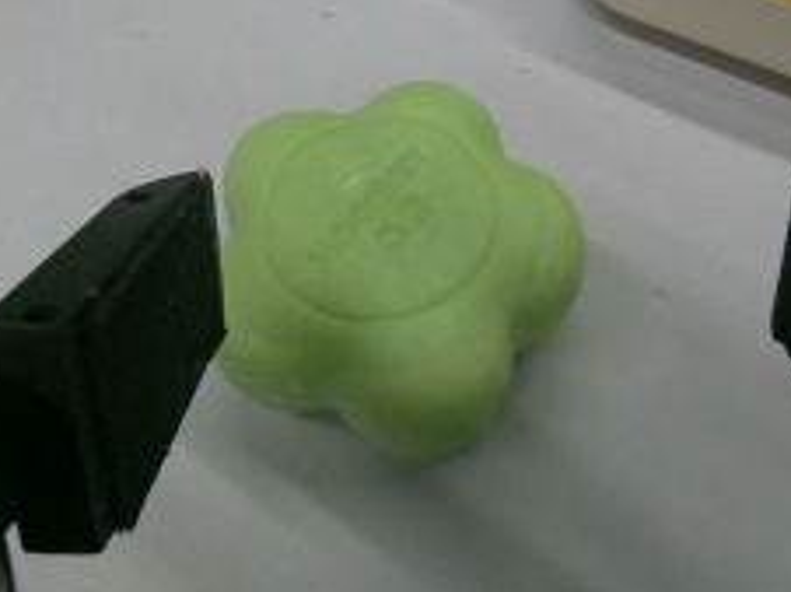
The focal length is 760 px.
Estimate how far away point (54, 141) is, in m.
0.178
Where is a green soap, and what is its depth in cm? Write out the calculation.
Location: (404, 246)
Endpoints: (228, 194), (557, 322)
Span in the image = sqrt((557 - 228)^2 + (322 - 194)^2) = 353 px
True span: about 6.0 cm
Distance = focal length * true span / span in the image = 760 * 6.0 / 353 = 12.9 cm
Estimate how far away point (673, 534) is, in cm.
12.7
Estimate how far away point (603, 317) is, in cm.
14.8
